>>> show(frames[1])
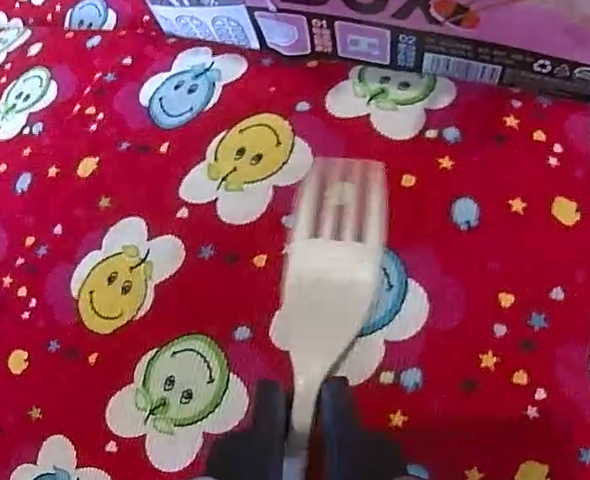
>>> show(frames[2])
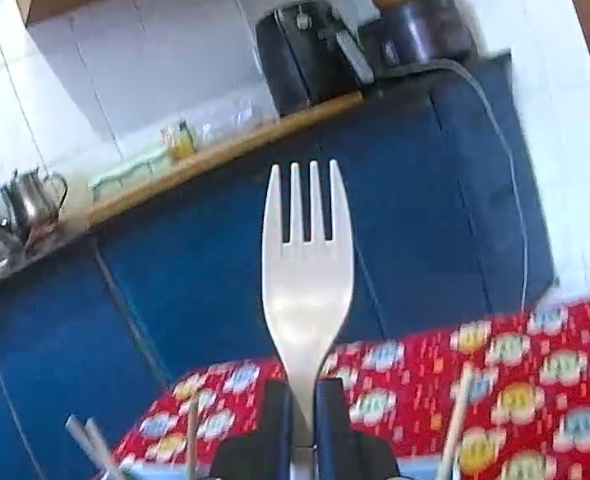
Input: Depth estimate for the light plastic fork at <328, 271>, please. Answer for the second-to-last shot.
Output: 13.3 centimeters.
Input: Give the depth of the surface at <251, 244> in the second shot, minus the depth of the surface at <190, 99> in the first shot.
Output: 72.5 centimeters.
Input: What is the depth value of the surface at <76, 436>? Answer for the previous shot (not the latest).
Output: 13.5 centimeters.
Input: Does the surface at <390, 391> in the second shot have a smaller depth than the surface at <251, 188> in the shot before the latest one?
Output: Nope.
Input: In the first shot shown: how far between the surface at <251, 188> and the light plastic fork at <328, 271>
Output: 3.8 centimeters.
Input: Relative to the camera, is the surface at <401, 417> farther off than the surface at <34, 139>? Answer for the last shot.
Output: Nope.
